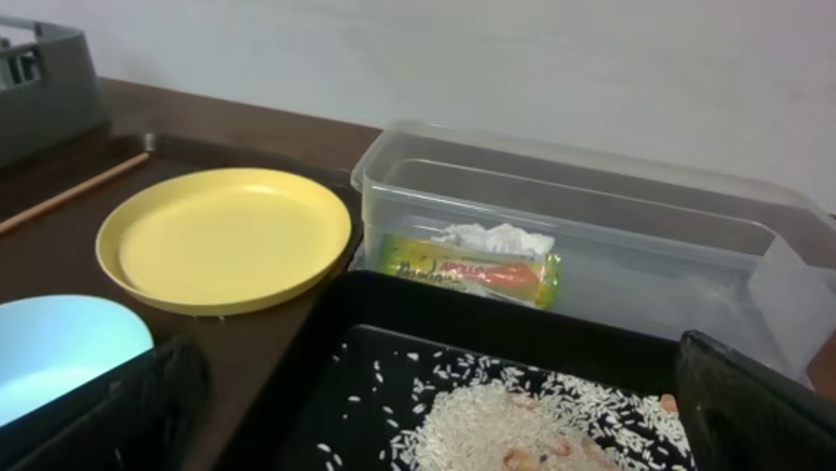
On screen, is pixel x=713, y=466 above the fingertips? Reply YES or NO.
NO
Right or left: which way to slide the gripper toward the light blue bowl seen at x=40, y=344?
Left
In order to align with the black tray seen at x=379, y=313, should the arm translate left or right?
Left
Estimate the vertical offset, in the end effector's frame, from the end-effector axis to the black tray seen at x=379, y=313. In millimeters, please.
Down by 130mm
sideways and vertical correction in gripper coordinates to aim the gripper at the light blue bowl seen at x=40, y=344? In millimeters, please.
Left by 211mm and down by 107mm
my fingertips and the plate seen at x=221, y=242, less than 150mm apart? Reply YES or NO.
NO
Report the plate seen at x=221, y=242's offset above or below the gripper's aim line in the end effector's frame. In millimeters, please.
Down by 117mm
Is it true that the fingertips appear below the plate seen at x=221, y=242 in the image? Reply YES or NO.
YES
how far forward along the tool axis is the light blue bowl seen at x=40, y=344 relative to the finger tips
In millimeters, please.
Around 130mm
